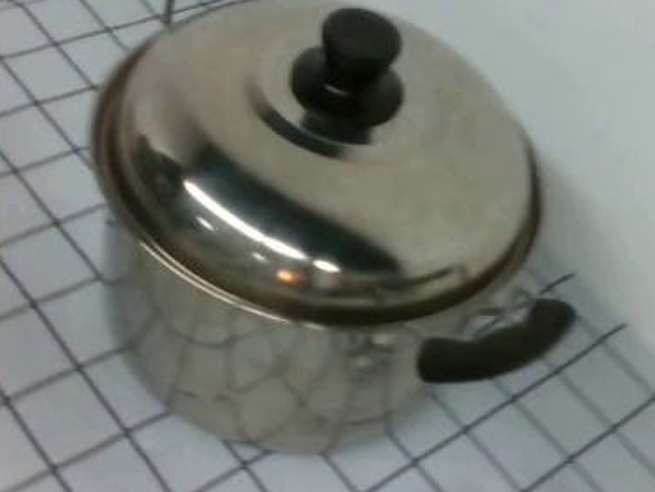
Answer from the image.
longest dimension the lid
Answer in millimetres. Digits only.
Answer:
221
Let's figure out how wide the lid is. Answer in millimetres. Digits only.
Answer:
144
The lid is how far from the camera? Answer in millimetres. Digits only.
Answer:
478
